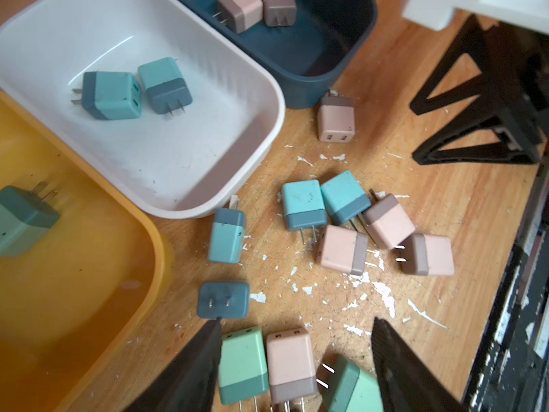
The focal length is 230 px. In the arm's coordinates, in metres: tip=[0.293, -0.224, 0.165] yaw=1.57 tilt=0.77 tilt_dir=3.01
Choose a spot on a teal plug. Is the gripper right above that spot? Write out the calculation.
Teal plug: at (110, 92)
Spot straight below the gripper: (275, 296)
Gap right in the picture ≈ -0.176 m
Gap up in the picture ≈ 0.190 m
Picture right, in the arm's axes = (cos(yaw), sin(yaw)) = (cos(1.57), sin(1.57)) = (0.001, 1.000)
Picture up, in the arm's axes = (-sin(yaw), cos(yaw)) = (-1.000, 0.001)
Move = gap right × picture right + gap up × picture up = -0.176 × (0.001, 1.000) + 0.190 × (-1.000, 0.001) = (-0.190, -0.176) m
Target = tip + move = (0.293, -0.224) + (-0.190, -0.176) = (0.103, -0.400) m
Length of the move = √((-0.190)² + (-0.176)²) = 0.259 m
Lined up (within 0.02 m)? 0.259 ≥ 0.02, so no
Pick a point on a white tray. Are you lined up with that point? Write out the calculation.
White tray: at (179, 162)
Spot straight below the gripper: (275, 296)
Gap right in the picture ≈ -0.110 m
Gap up in the picture ≈ 0.133 m
Picture right, in the arm's axes = (cos(yaw), sin(yaw)) = (cos(1.57), sin(1.57)) = (0.001, 1.000)
Picture up, in the arm's axes = (-sin(yaw), cos(yaw)) = (-1.000, 0.001)
Move = gap right × picture right + gap up × picture up = -0.110 × (0.001, 1.000) + 0.133 × (-1.000, 0.001) = (-0.133, -0.110) m
Target = tip + move = (0.293, -0.224) + (-0.133, -0.110) = (0.160, -0.334) m
Length of the move = √((-0.133)² + (-0.110)²) = 0.173 m
Lined up (within 0.02 m)? 0.173 ≥ 0.02, so no
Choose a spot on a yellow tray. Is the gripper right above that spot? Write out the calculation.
Yellow tray: at (53, 306)
Spot straight below the gripper: (275, 296)
Gap right in the picture ≈ -0.201 m
Gap up in the picture ≈ -0.005 m
Picture right, in the arm's axes = (cos(yaw), sin(yaw)) = (cos(1.57), sin(1.57)) = (0.001, 1.000)
Picture up, in the arm's axes = (-sin(yaw), cos(yaw)) = (-1.000, 0.001)
Move = gap right × picture right + gap up × picture up = -0.201 × (0.001, 1.000) + (-0.005) × (-1.000, 0.001) = (0.005, -0.201) m
Target = tip + move = (0.293, -0.224) + (0.005, -0.201) = (0.298, -0.425) m
Length of the move = √(0.005² + (-0.201)²) = 0.201 m
Lined up (within 0.02 m)? 0.201 ≥ 0.02, so no
